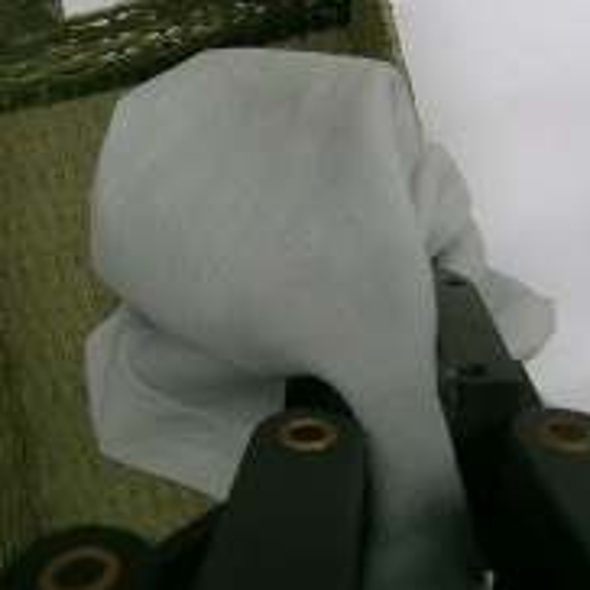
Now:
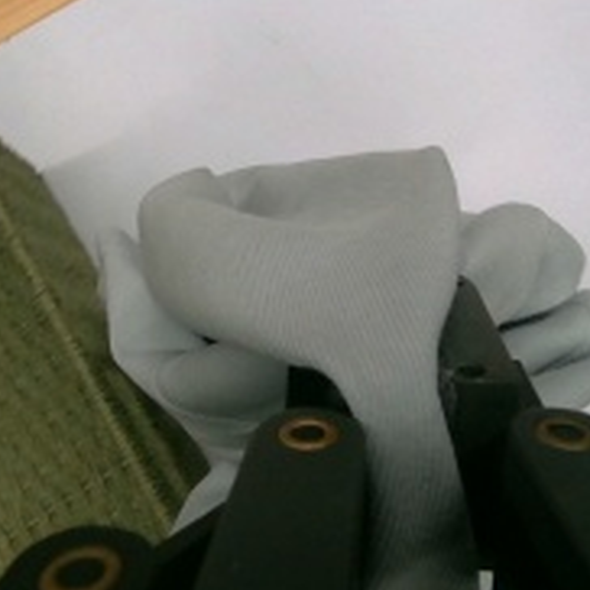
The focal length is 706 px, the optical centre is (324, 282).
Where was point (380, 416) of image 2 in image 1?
moved
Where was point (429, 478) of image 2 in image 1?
moved
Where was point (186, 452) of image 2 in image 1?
hidden
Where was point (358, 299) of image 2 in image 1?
moved
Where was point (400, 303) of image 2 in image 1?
moved
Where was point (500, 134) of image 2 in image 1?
out of view
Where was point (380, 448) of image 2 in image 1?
on the gripper
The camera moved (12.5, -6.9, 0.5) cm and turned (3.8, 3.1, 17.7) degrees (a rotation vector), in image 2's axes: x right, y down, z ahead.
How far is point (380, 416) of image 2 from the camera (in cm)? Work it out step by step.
In image 1: it moved, so can't triangulate
Depth by eye ~ 8.4 cm
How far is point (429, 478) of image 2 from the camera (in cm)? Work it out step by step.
In image 1: it moved, so can't triangulate
Depth by eye ~ 8.2 cm
